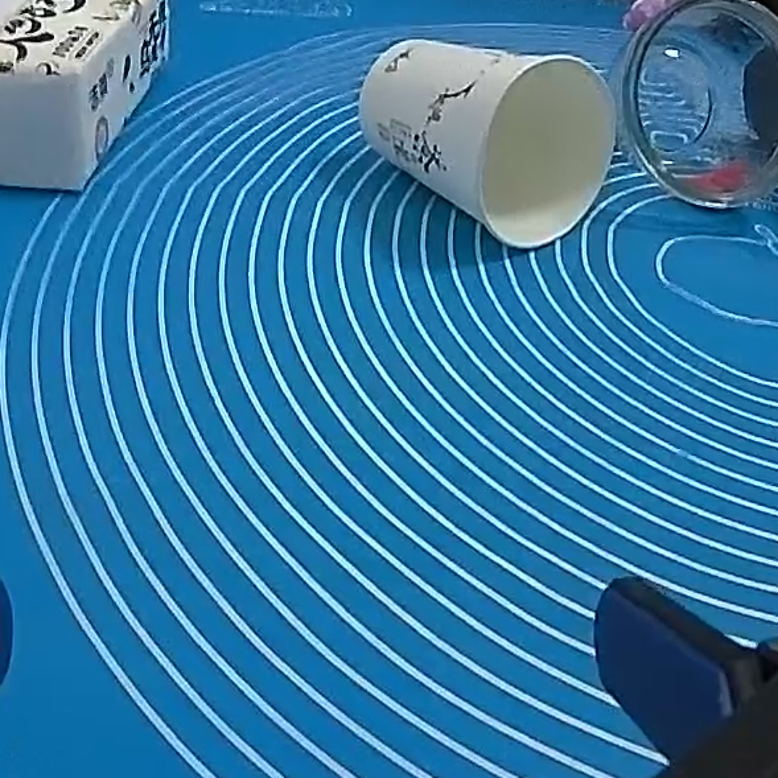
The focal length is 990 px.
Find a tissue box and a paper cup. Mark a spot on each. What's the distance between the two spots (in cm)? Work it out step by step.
Tissue box: at (23, 101), depth ≈ 34.4 cm
Paper cup: at (506, 136), depth ≈ 32.4 cm
Difference across the image ≈ 17.3 cm
Depth difference = 34.4 - 32.4 = 2.0 cm
Total distance = √(difference across the image² + depth difference²) = √(17.3² + 2.0²) = 17.4 cm
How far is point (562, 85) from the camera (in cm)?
32.3
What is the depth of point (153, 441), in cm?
26.2
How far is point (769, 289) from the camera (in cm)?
33.8
